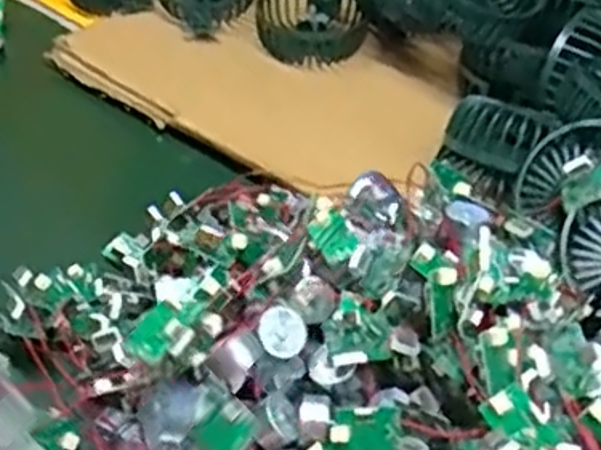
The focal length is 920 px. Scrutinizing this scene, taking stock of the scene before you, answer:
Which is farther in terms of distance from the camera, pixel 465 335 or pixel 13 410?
pixel 465 335

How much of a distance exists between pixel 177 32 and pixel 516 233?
381 mm

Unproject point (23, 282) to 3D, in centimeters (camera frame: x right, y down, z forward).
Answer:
(-15.0, 3.1, 49.7)

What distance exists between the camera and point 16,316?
1.584 ft

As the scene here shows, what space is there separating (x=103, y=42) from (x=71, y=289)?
301mm

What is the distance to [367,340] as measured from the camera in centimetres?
40.5

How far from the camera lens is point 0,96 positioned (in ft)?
2.44

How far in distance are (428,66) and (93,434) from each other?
0.47 metres

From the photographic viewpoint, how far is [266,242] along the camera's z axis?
1.499 feet

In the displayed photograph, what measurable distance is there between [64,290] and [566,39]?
35.7cm

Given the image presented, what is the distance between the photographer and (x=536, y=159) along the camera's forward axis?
1.748 feet

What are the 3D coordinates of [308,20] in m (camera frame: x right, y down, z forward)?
(0.007, -0.167, 0.750)

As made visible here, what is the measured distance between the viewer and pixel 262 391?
421 mm

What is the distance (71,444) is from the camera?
1.456ft

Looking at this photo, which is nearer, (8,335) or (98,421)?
(98,421)

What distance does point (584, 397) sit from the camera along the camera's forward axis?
1.254 feet

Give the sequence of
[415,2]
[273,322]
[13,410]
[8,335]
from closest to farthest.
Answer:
[13,410]
[273,322]
[8,335]
[415,2]

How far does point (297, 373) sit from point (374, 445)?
0.06 m

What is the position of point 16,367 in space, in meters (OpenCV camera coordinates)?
(-0.151, 0.076, 0.489)

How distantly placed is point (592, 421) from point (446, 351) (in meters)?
0.07

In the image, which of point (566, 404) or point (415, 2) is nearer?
point (566, 404)

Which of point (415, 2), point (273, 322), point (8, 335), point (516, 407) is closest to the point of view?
point (516, 407)

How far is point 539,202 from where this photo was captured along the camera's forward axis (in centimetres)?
53.1
